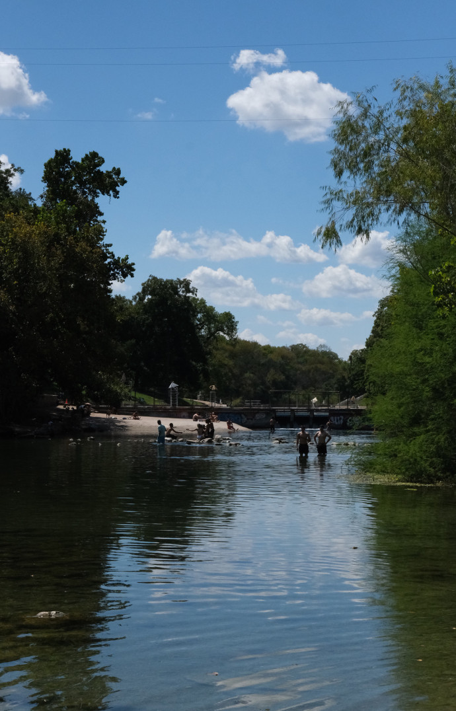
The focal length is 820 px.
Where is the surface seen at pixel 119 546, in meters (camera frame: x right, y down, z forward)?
(-1.76, 3.12, 13.41)

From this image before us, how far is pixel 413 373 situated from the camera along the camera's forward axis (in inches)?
995

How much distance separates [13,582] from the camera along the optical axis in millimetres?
10414

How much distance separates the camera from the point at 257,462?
3681 cm

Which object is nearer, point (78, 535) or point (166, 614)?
point (166, 614)

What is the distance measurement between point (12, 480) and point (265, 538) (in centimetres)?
1304

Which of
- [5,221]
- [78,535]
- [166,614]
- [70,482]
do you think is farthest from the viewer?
[5,221]

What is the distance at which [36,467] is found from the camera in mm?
30609

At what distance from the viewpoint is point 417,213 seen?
21516 millimetres

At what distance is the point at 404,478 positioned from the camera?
84.7 feet

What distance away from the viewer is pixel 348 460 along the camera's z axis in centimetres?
2950

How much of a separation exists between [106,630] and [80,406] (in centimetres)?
5939

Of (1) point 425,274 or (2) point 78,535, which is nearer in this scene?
(2) point 78,535

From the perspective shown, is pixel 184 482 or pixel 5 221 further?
pixel 5 221

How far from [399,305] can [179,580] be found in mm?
17591

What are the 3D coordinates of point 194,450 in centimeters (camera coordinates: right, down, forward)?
(-185, 525, 4562)

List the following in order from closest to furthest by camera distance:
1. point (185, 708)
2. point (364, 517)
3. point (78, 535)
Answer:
point (185, 708) → point (78, 535) → point (364, 517)

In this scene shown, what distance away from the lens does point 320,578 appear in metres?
11.0

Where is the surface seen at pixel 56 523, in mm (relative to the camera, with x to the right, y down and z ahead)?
(-3337, 3260, 16031)

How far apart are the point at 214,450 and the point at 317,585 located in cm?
3557

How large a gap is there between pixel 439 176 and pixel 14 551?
44.7ft

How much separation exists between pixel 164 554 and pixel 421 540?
4.63 metres

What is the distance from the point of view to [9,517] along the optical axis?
16.8 m
